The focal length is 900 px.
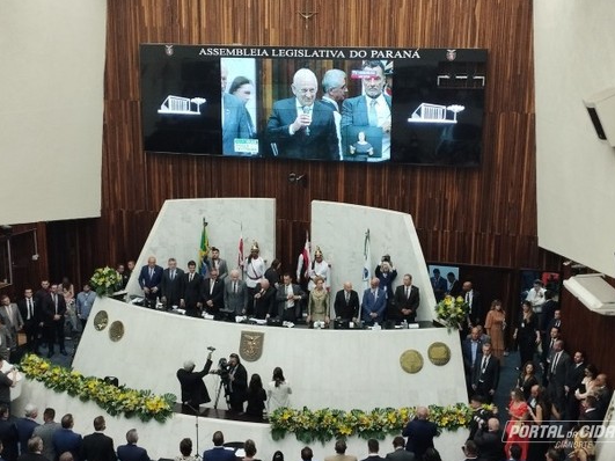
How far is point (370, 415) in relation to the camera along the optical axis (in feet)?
43.3

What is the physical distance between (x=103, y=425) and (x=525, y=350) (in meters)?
8.19

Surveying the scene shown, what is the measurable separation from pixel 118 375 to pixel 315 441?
397 centimetres

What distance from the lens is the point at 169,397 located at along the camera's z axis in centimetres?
1371

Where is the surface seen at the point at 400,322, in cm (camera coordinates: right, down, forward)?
(154, 153, 1489)

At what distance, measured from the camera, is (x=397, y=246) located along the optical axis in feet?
53.4

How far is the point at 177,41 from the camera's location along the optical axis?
1877 centimetres

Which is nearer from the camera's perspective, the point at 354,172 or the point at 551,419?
the point at 551,419

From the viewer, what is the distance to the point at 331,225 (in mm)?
17375

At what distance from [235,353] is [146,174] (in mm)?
6914

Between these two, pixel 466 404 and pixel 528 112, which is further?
pixel 528 112

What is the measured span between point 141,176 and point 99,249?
2.03m

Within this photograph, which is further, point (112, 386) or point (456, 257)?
point (456, 257)

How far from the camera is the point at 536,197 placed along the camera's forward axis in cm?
1733

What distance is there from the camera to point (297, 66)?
58.9ft

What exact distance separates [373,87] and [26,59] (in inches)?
273

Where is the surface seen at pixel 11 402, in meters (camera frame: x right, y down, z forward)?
(-4.71, 2.73, 14.26)

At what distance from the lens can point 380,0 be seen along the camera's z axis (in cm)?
1752

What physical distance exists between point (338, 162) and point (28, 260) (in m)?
7.01

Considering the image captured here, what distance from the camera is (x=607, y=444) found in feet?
36.3

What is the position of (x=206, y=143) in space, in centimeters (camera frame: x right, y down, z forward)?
(-211, -183, 1883)
